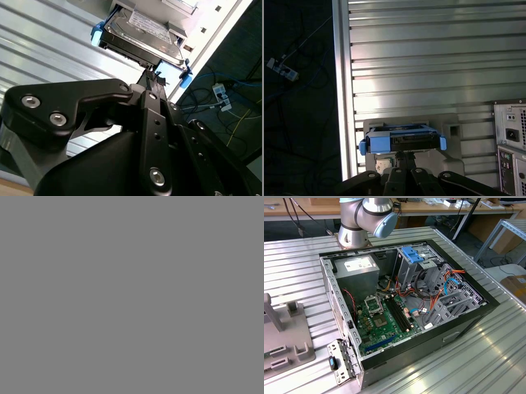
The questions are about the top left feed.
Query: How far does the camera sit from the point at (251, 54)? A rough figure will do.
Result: 44 in
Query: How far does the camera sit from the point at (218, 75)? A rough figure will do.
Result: 48 in
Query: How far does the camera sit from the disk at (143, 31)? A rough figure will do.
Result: 9 in
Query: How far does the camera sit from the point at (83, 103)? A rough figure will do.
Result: 4 in
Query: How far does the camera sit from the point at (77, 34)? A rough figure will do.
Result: 14 in
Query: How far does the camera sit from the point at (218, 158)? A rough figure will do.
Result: 4 in
